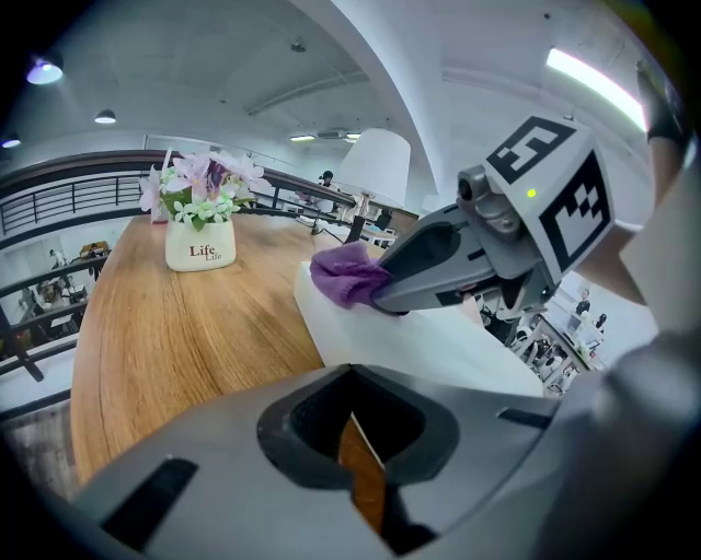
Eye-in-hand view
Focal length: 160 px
* **the flower pot seen at 200,249 depth from viewpoint (cm):** 20.5
* **range to pixel 332,313 (cm):** 15.3
* **pixel 260,229 distance from viewpoint (cm):** 52.4
* **estimated depth of pixel 226,286 (cm):** 21.5
* **farther target (pixel 269,358, pixel 291,161):** pixel 291,161
* **the flower pot seen at 200,249 / pixel 226,286 distance (cm):** 7.4
* **farther from lens, pixel 348,299 or pixel 284,329:** pixel 284,329
